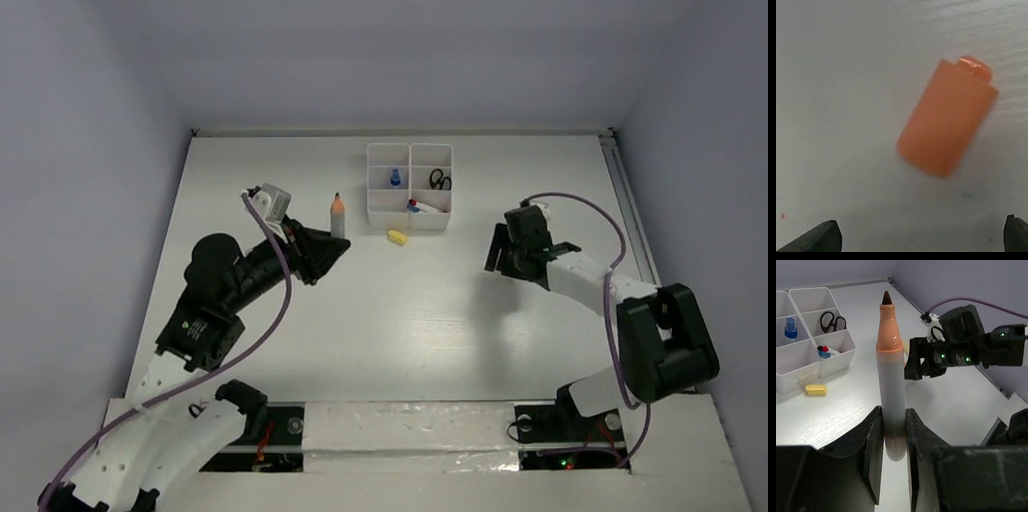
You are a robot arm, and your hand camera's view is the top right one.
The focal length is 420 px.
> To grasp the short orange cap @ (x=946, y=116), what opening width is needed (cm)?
The real-world width of the short orange cap @ (x=946, y=116) is close to 2.4 cm.
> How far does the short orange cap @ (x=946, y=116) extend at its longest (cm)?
The longest measurement of the short orange cap @ (x=946, y=116) is around 4.8 cm.
